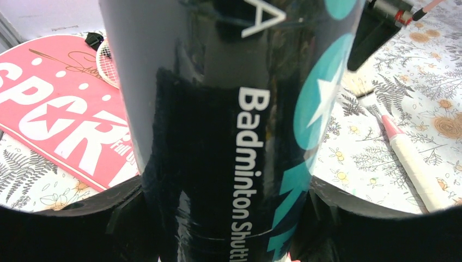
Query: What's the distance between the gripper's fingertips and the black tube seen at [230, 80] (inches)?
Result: 4.1
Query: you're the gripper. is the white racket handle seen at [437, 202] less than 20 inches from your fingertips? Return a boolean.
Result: True
